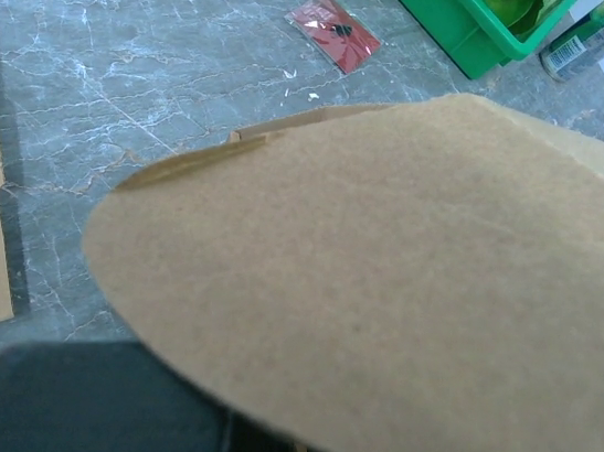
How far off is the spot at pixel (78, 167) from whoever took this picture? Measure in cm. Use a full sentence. Seen from the camera, the spot at pixel (78, 167) lies at a depth of 23.9 centimeters.
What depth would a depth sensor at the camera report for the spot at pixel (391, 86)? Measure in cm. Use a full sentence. From where the picture was taken, the spot at pixel (391, 86) is about 37.8 centimeters away.
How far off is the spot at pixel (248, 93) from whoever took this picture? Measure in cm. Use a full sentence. Seen from the camera, the spot at pixel (248, 93) lies at a depth of 30.8 centimeters.
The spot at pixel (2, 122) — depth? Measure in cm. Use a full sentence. Along the camera's viewing axis, the spot at pixel (2, 122) is 23.0 centimeters out.
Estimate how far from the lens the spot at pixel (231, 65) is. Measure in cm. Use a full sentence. The image puts the spot at pixel (231, 65) at a depth of 31.0 centimeters.
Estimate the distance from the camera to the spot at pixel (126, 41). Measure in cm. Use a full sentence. From where the picture was taken, the spot at pixel (126, 41) is about 28.0 centimeters away.
